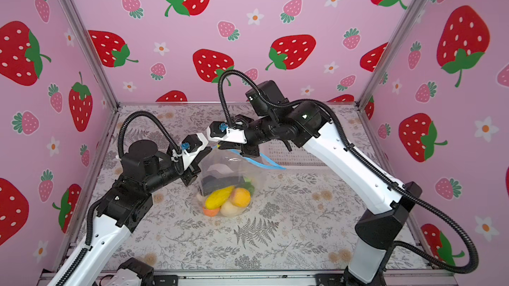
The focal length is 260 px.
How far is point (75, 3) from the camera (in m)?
0.91
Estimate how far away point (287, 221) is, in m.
0.89
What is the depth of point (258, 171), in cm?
100.9
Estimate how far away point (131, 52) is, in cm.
106.8
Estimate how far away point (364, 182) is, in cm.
46.2
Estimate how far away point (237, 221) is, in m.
0.89
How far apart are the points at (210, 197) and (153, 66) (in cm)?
62.2
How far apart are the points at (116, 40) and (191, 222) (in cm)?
75.2
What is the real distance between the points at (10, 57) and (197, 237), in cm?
74.3
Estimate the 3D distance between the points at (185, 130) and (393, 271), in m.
0.88
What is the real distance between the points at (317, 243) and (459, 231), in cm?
50.8
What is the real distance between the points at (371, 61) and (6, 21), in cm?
126.6
